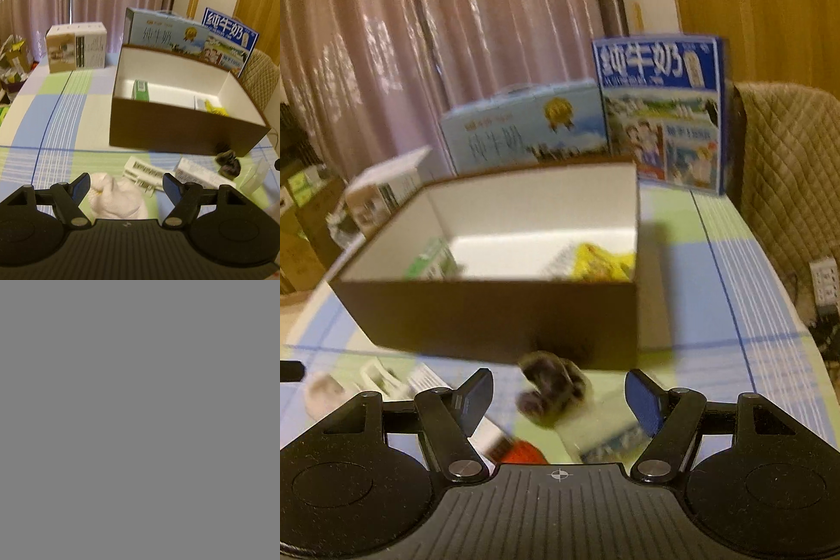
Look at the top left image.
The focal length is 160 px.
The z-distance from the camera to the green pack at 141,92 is 0.338 m.
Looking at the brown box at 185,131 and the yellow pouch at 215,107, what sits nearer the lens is the brown box.
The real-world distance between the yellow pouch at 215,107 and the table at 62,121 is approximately 0.428 m.
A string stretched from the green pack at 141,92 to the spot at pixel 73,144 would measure 0.176 m.
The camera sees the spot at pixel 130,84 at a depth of 0.447 m.
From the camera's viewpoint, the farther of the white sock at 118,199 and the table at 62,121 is the table.
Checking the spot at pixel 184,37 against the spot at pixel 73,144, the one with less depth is the spot at pixel 73,144.
